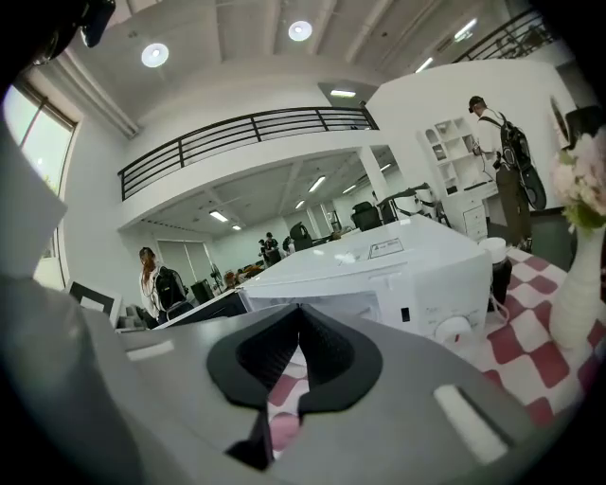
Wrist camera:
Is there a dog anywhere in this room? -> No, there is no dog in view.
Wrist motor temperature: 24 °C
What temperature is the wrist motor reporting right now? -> 24 °C
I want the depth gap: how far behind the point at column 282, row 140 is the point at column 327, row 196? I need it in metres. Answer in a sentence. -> Along the optical axis, the point at column 327, row 196 is offset behind the point at column 282, row 140 by 2.18 meters.
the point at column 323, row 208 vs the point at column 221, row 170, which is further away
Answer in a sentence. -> As for the point at column 323, row 208 and the point at column 221, row 170, the farther away is the point at column 323, row 208.
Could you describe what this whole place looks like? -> It is a bright, white-walled indoor space with an upper level behind a black railing and round lights on the ceiling. In front of the gripper, a large white appliance sits on a checkered cloth near a vase of pale pink flowers. A few people with backpacks are standing around the room.
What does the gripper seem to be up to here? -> It seems to be reaching toward the white appliance on the table, perhaps to operate it.
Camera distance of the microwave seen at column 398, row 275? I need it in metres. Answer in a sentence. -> The microwave seen at column 398, row 275 sits 0.14 meters from the camera.
